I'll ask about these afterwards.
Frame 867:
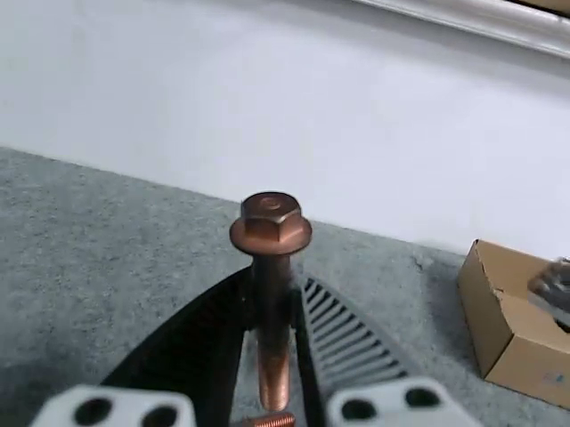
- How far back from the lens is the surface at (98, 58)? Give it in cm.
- 42.2 cm
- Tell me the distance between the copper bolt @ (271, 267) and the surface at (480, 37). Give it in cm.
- 38.9 cm
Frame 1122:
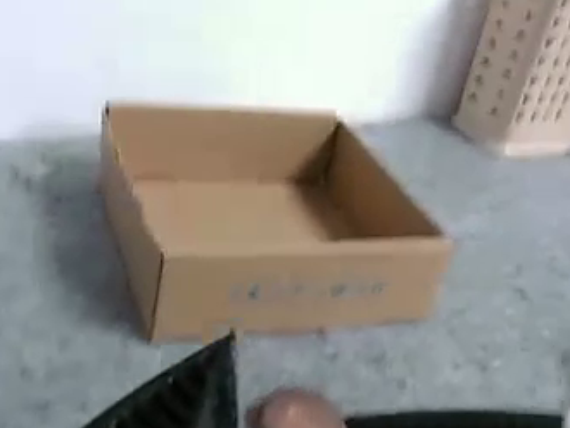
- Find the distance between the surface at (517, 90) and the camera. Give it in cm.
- 62.6 cm
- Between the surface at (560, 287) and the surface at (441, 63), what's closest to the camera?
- The surface at (560, 287)
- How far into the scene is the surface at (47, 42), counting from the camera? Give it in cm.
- 47.6 cm
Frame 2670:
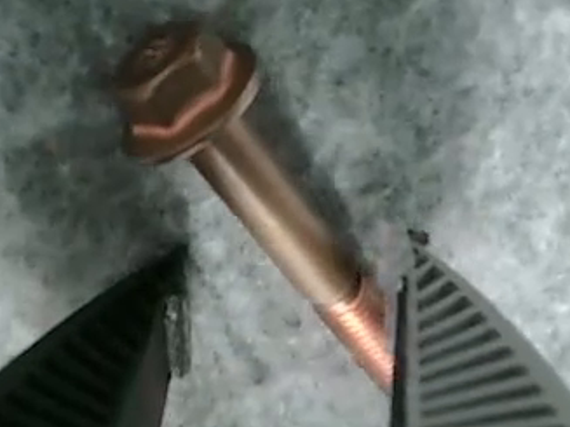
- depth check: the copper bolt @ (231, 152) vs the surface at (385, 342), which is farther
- The surface at (385, 342)
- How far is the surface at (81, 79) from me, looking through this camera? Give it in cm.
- 10.5 cm
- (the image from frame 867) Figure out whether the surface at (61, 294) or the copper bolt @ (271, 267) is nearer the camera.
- The copper bolt @ (271, 267)
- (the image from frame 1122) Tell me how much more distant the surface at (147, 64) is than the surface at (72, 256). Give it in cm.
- 12.0 cm
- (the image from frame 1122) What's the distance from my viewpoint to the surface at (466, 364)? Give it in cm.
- 38.7 cm
